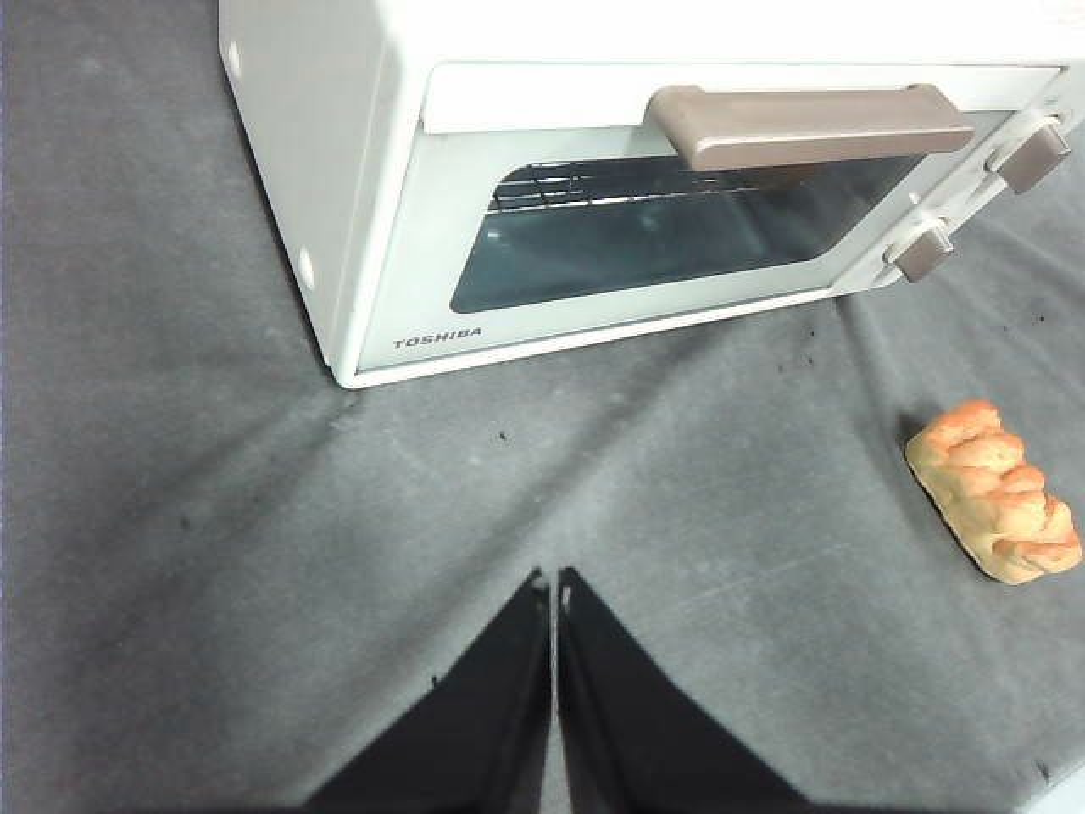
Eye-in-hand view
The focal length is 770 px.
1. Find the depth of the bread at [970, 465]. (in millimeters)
438 millimeters
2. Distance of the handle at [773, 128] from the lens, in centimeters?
24.6 centimeters
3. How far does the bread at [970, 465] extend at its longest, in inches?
3.9 inches
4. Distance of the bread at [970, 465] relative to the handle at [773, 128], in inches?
11.1 inches
